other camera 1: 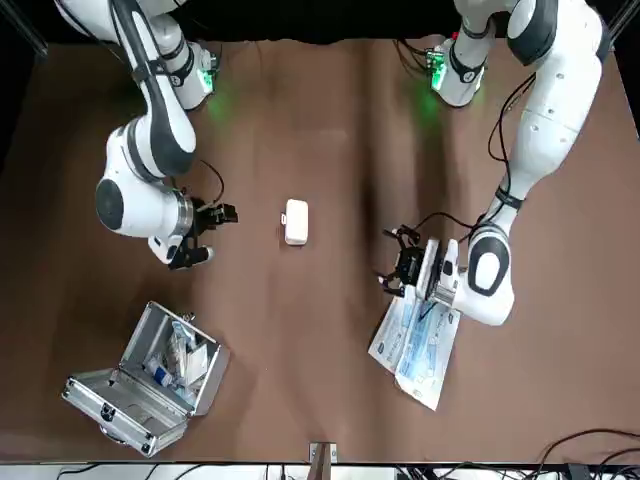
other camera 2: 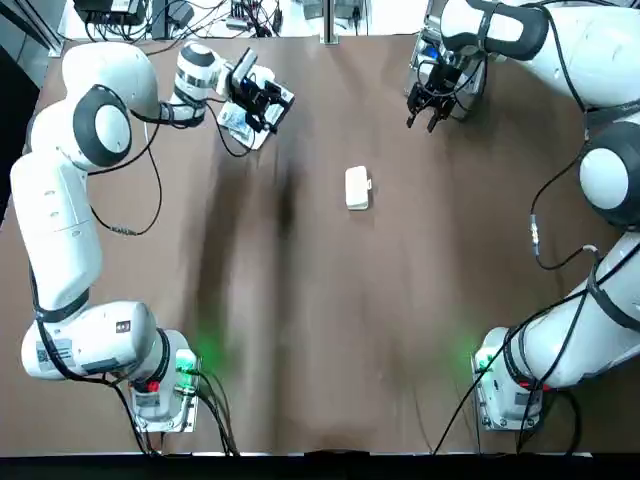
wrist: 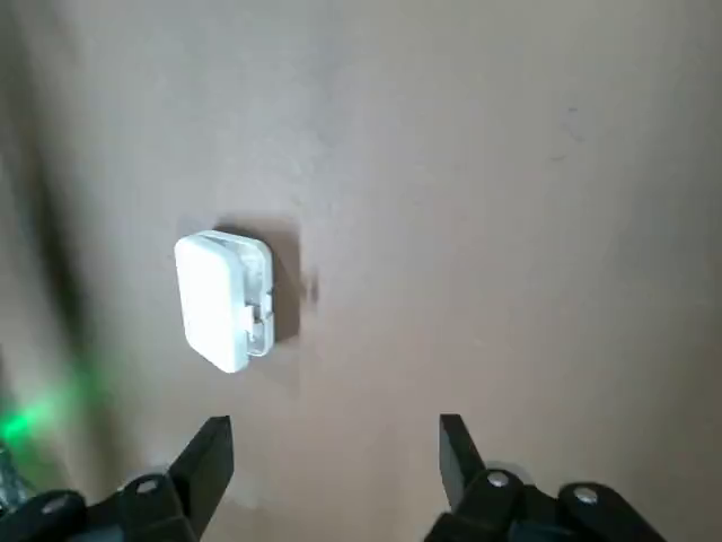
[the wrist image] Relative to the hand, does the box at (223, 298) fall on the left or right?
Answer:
left
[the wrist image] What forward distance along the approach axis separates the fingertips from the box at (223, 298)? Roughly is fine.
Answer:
19 centimetres
